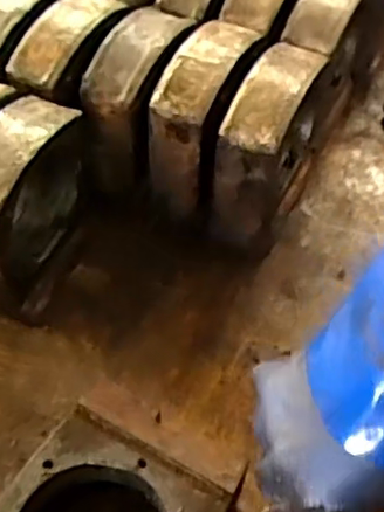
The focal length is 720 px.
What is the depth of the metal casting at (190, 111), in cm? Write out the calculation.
Endpoints: (243, 27), (172, 214)
Real size ≈ 22.1 cm
Apparent size = sqrt((243 - 172)^2 + (214 - 27)^2) = 200 px
Depth = focal length * real size / apparent size = 720 * 22.1 / 200 = 79.6 cm
